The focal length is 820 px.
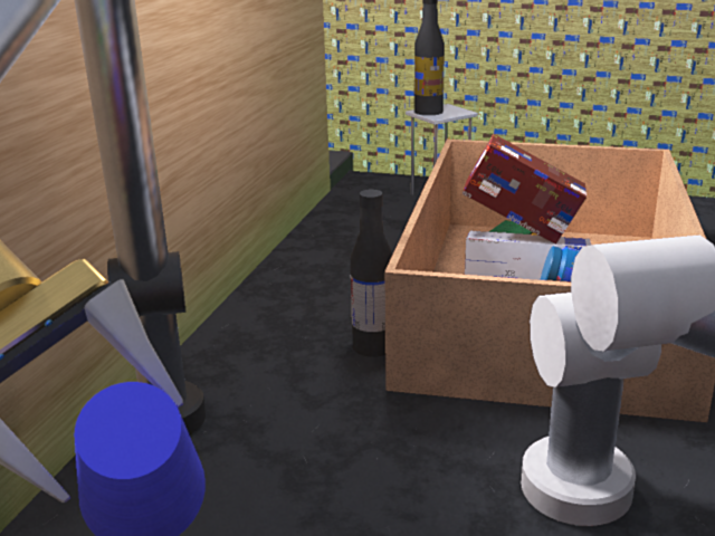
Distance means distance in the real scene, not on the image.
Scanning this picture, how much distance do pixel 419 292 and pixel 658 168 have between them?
2.238 ft

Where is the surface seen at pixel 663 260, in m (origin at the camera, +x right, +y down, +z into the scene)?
(0.246, -0.006, 0.650)

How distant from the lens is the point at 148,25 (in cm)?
112.2

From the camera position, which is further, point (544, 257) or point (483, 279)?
point (544, 257)

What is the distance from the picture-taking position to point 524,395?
1025mm

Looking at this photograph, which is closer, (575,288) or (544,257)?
(575,288)

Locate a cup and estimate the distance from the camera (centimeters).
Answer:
(136, 463), 43.9 centimeters

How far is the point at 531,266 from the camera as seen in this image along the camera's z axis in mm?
1300

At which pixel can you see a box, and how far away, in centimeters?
(525,189), 126.1 centimeters

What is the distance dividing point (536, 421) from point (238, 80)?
78.3 centimetres

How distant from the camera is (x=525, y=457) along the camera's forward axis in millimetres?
881

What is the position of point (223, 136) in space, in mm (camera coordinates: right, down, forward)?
(-222, -219, 1381)

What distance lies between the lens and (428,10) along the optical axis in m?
1.580

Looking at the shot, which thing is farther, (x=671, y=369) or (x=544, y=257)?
(x=544, y=257)

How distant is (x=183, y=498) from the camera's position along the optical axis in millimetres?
496

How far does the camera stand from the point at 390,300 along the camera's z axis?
3.320 ft

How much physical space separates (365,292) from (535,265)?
33.6cm

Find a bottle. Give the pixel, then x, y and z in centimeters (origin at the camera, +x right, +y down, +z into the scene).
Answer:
[429, 63], at (14.2, -40.3, 160.6)

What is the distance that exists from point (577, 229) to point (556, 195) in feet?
0.984

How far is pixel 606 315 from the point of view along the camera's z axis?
0.657m
